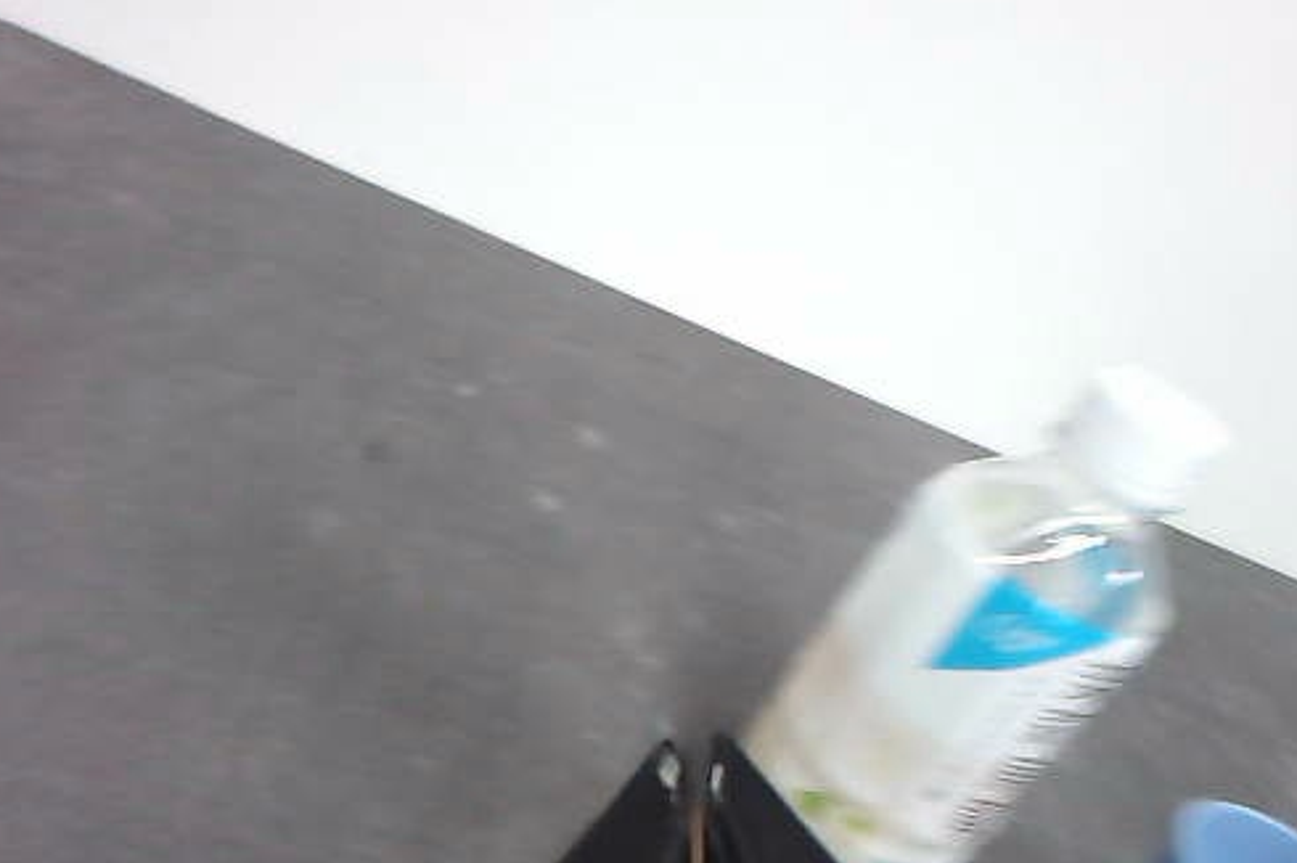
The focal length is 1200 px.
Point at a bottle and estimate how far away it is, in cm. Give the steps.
Location: (1009, 602)
Edge pixels: (892, 530), (1099, 709)
Span in the image = sqrt((1099 - 892)^2 + (709 - 530)^2) = 274 px
Physical span ≈ 6.2 cm
Distance from the camera = focal length * physical span / span in the image = 1200 * 6.2 / 274 = 27.2 cm
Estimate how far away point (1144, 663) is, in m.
0.662
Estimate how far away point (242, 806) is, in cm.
33.1
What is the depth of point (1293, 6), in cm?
67.4
